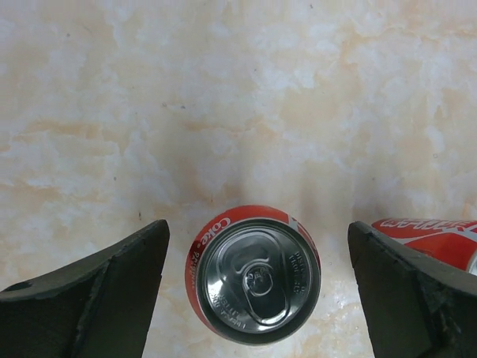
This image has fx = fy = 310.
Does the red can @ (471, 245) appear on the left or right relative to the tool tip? right
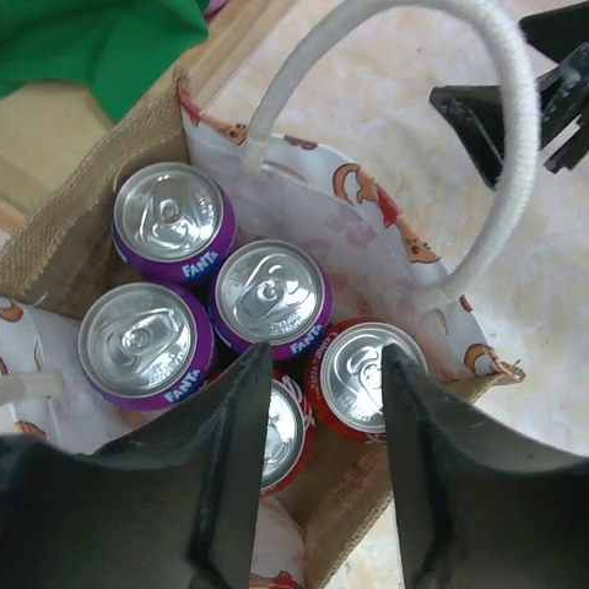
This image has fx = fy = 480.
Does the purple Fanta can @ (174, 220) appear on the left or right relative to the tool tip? left
